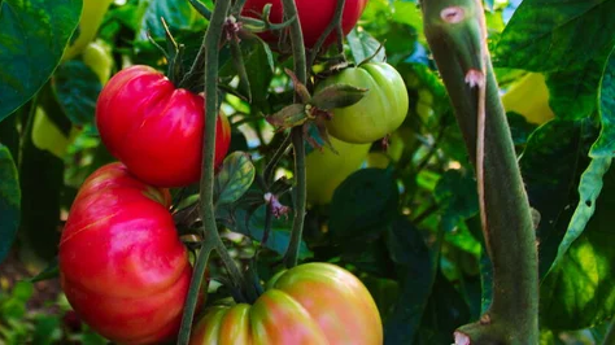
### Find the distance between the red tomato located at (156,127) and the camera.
61.2 centimetres

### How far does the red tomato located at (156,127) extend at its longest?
7.3 centimetres

